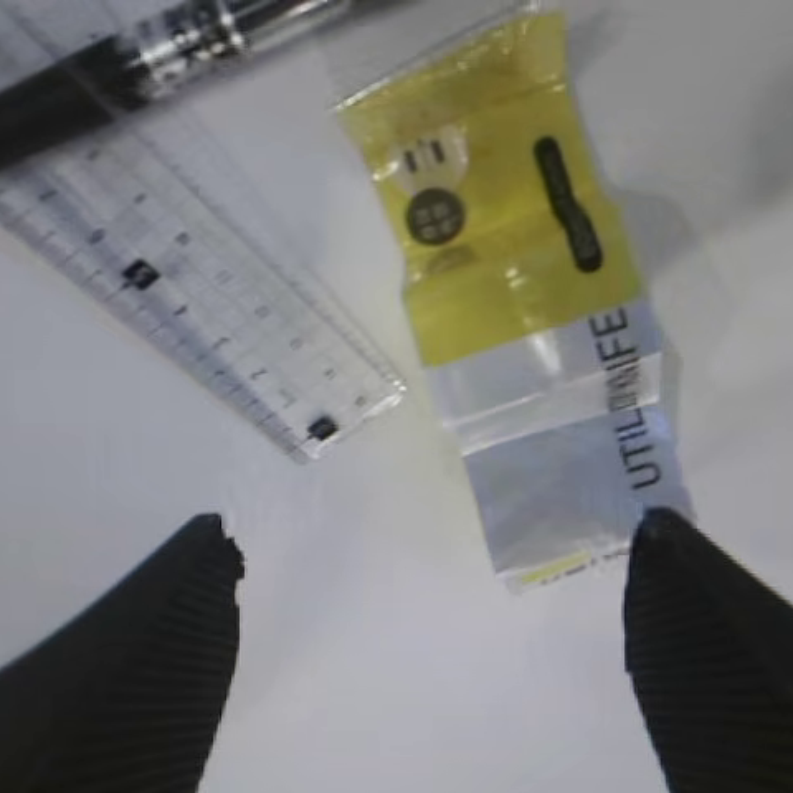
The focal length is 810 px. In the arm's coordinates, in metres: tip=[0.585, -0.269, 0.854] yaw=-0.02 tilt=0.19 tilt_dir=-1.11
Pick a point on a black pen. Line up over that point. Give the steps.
Black pen: pixel (88, 90)
Spot straight below the gripper: (399, 338)
Offset right in the image ≈ -0.049 m
Offset up in the image ≈ 0.052 m
Image right, in the arm's axes = (cos(yaw), sin(yaw)) = (cos(-0.02), sin(-0.02)) = (1.000, -0.020)
Image up, in the arm's axes = (-sin(yaw), cos(yaw)) = (0.020, 1.000)
Move = offset right * image right + offset up * image up = -0.049 * (1.000, -0.020) + 0.052 * (0.020, 1.000) = (-0.048, 0.053) m
New position = tip + move = (0.585, -0.269) + (-0.048, 0.053) = (0.537, -0.216) m
Length of the move = sqrt((-0.048)^2 + 0.053^2) = 0.072 m
Already lined up (within 0.02 m)? 0.072 >= 0.02, so no
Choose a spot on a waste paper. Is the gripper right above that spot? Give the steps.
Waste paper: pixel (531, 313)
Spot straight below the gripper: (399, 338)
Offset right in the image ≈ 0.021 m
Offset up in the image ≈ 0.020 m
Image right, in the arm's axes = (cos(yaw), sin(yaw)) = (cos(-0.02), sin(-0.02)) = (1.000, -0.020)
Image up, in the arm's axes = (-sin(yaw), cos(yaw)) = (0.020, 1.000)
Move = offset right * image right + offset up * image up = 0.021 * (1.000, -0.020) + 0.020 * (0.020, 1.000) = (0.021, 0.020) m
New position = tip + move = (0.585, -0.269) + (0.021, 0.020) = (0.606, -0.249) m
Length of the move = sqrt(0.021^2 + 0.020^2) = 0.029 m
Lined up (within 0.02 m)? 0.029 >= 0.02, so no
